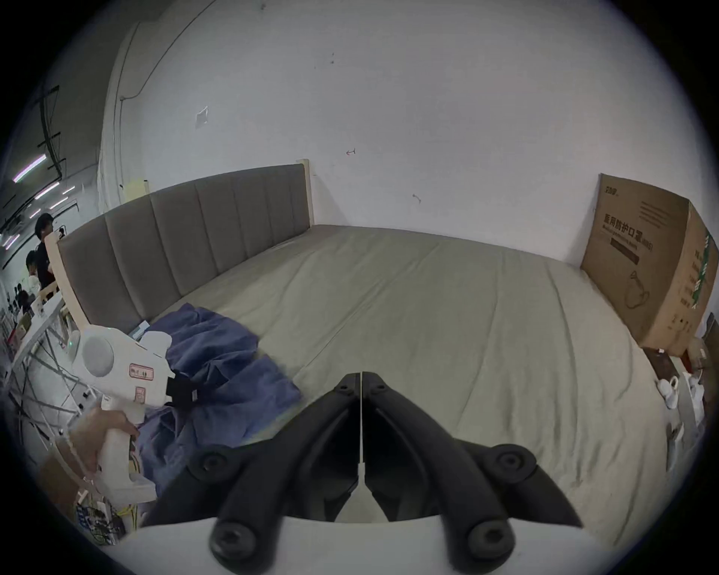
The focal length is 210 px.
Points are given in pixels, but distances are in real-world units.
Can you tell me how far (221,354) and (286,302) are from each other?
210 mm

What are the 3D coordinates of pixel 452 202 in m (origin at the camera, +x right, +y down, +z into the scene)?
(0.421, -0.385, 0.853)

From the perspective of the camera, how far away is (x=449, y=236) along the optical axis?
0.938m

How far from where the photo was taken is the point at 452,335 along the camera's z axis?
0.388m

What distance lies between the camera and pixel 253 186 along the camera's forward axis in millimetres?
720

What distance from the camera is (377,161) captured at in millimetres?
891

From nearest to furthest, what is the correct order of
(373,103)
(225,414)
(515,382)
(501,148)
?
(225,414) < (515,382) < (501,148) < (373,103)

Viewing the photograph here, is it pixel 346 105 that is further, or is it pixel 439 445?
pixel 346 105

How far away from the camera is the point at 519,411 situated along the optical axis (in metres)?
0.229

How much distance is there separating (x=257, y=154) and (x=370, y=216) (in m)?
0.867

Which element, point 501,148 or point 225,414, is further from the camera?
point 501,148

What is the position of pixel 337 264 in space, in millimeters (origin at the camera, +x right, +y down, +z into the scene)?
(-71, -75, 678)

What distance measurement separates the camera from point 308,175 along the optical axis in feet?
3.371

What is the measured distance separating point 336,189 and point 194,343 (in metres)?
0.970

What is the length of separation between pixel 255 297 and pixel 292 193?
0.648 metres

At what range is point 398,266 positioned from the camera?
0.653m

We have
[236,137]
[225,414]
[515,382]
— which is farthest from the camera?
[236,137]

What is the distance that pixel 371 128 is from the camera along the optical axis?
0.812 meters

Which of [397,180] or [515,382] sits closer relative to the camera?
[515,382]

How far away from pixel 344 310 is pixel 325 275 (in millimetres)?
180

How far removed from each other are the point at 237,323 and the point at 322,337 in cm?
19.5

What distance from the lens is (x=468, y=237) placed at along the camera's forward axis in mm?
898

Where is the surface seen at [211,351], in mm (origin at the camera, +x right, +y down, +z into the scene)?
(-276, 118, 324)
